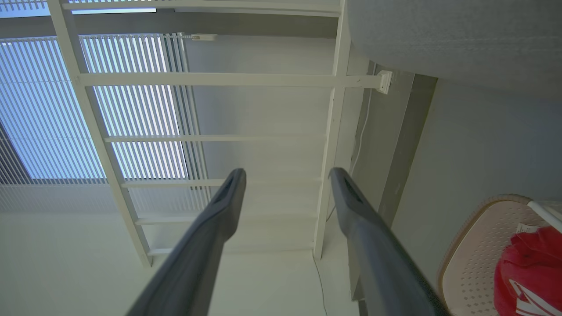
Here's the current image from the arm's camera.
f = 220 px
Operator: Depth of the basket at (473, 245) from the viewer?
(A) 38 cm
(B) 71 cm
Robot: A
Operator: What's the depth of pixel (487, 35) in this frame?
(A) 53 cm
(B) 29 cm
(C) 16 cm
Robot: C
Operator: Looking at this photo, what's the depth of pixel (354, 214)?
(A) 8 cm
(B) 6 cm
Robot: A
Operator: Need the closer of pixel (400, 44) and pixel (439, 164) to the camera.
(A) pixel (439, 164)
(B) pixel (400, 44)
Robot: B
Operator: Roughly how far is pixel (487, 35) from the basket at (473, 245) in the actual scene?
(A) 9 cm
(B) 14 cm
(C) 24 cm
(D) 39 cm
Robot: D
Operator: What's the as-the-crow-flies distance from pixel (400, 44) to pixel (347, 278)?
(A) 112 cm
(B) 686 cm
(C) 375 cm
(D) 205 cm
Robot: A
